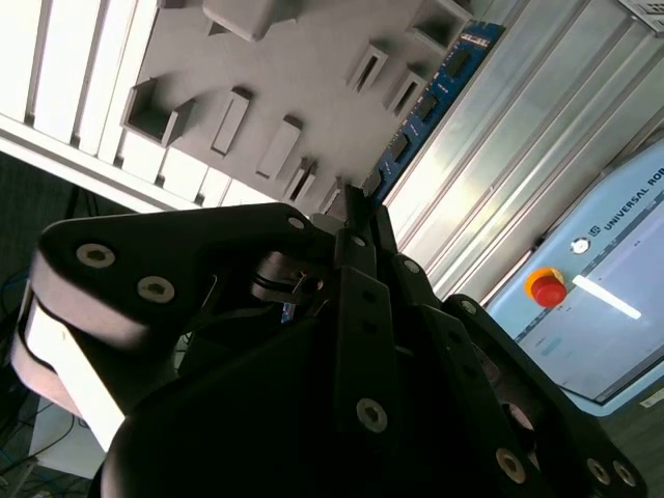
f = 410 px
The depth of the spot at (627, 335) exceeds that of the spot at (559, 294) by 6 centimeters.
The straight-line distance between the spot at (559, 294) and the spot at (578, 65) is 20 centimeters.
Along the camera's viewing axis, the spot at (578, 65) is 33 centimeters out.
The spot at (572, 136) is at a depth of 36 centimeters.
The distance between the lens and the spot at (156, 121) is 34 centimeters.
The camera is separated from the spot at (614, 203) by 35 centimeters.
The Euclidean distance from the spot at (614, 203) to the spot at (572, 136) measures 7 centimeters.
